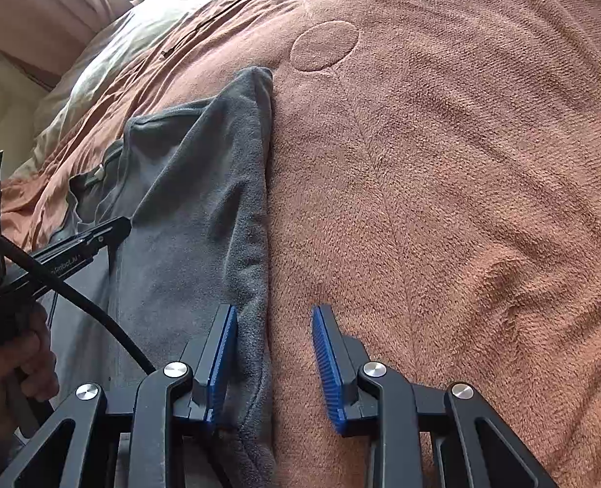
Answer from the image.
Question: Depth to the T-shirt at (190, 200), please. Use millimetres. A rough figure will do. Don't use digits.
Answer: one hundred eighty-eight millimetres

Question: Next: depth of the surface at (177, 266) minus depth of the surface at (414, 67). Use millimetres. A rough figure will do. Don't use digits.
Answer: thirty-two millimetres

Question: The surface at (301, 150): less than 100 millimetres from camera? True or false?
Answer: false

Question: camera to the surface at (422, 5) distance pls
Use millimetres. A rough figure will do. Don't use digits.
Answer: one hundred fifty millimetres

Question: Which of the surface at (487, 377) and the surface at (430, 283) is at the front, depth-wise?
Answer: the surface at (487, 377)

